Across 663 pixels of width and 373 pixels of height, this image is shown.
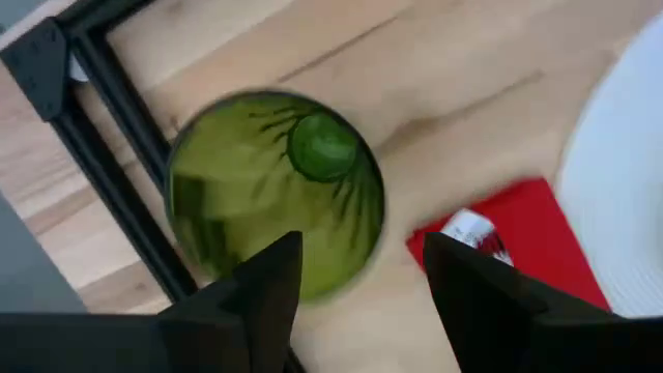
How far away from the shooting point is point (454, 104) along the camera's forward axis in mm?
254

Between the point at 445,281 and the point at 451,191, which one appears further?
the point at 451,191

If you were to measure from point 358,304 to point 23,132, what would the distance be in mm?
342

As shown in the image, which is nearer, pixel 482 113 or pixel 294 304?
pixel 294 304

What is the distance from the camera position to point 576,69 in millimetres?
236

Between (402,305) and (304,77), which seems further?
(402,305)

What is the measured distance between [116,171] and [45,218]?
0.11m

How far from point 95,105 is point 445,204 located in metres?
0.31

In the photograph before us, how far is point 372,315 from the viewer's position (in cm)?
31.6

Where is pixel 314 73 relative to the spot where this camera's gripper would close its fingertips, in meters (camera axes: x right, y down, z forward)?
(-0.026, -0.110, 0.152)

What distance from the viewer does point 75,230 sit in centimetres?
32.3

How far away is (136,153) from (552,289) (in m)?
0.30

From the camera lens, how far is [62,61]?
26.5cm

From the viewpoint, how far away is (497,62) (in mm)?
242

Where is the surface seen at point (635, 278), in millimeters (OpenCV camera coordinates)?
(243, 72, 268)

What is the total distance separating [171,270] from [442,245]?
0.29 metres

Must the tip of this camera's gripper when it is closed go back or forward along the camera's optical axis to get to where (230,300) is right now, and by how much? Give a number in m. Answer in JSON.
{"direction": "back", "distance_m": 0.047}

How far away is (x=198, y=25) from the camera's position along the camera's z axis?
263mm

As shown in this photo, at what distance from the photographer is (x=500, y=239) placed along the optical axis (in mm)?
267

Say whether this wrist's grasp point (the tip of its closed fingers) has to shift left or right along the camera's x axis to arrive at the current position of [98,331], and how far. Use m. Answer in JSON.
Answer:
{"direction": "left", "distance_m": 0.034}

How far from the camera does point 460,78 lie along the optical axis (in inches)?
9.79

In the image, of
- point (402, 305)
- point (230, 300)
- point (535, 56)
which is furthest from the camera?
point (402, 305)

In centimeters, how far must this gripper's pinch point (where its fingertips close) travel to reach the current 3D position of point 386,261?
19.7

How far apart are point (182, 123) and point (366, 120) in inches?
6.16

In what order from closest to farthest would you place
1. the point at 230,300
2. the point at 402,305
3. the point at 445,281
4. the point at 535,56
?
1. the point at 230,300
2. the point at 445,281
3. the point at 535,56
4. the point at 402,305

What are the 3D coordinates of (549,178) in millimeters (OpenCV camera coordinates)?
(168, -8, 259)

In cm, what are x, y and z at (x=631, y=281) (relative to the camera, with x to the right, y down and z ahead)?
(24.1, 7.5, 26.9)
